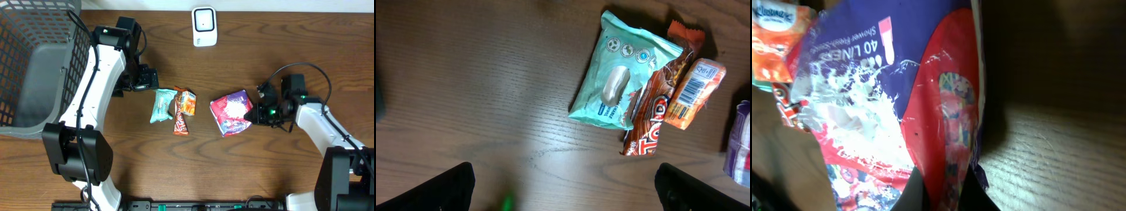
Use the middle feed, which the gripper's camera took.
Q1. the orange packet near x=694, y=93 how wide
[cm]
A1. 3.5 cm.

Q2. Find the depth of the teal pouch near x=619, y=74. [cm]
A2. 18.9 cm.

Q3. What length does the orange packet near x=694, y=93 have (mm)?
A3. 79 mm.

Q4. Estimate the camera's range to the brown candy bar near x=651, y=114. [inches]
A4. 8.6 in.

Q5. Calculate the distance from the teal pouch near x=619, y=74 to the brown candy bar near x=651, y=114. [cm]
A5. 6.9 cm.

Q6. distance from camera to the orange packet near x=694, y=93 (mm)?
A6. 205 mm.

